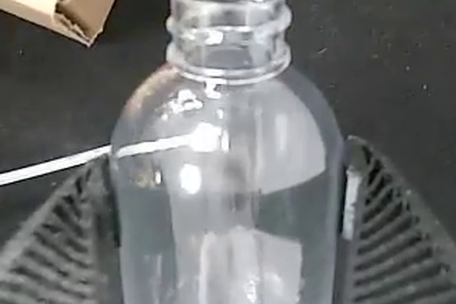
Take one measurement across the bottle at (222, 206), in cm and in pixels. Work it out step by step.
Actual size ≈ 4.1 cm
Edge pixels: (119, 206), (340, 206)
Size in pixels = 340 − 119 = 221 px
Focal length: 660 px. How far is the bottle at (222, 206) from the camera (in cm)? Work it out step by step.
Distance from the camera = focal length × actual size / size in pixels = 660 × 4.1 / 221 = 12.2 cm
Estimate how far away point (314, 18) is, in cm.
20.9
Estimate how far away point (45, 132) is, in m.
0.20
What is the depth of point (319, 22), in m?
0.21
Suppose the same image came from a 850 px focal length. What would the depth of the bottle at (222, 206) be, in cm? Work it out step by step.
Distance from the camera = focal length × actual size / size in pixels = 850 × 4.1 / 221 = 15.8 cm
